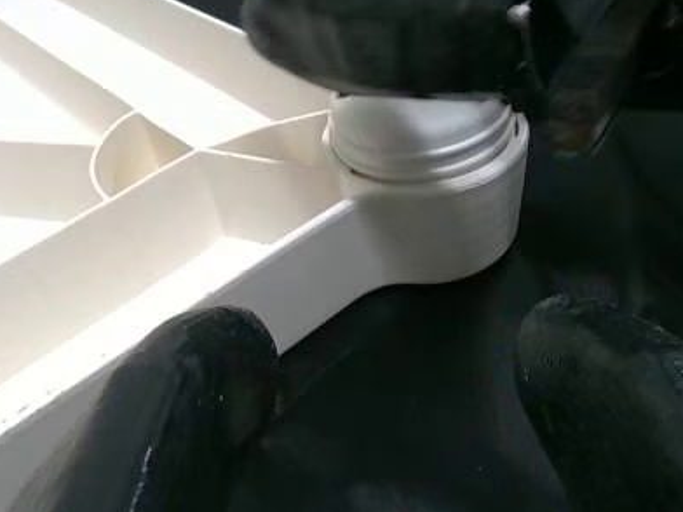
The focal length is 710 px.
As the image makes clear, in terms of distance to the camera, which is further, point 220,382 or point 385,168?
point 385,168

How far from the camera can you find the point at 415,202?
0.583ft

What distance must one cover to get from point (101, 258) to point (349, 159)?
6.6cm

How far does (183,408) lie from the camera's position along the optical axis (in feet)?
0.228

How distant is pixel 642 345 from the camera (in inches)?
2.90

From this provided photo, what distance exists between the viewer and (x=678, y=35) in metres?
0.124

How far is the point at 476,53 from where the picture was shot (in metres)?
0.114

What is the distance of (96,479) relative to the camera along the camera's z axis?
0.195 feet

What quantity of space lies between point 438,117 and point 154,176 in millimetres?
73

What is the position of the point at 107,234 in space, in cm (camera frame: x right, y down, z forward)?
(-5.8, -0.5, 17.6)

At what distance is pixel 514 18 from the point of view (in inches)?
4.29

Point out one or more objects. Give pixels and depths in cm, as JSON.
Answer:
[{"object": "threaded collar", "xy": [429, 171], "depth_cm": 17.4}]

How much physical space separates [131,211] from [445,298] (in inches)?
3.45

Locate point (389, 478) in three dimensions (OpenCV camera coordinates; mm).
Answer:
(11, 52, 164)

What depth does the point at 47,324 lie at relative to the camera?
17.1cm

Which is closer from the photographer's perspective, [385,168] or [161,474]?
[161,474]

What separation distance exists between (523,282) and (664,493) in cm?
14.0

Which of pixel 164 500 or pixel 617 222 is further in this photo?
pixel 617 222
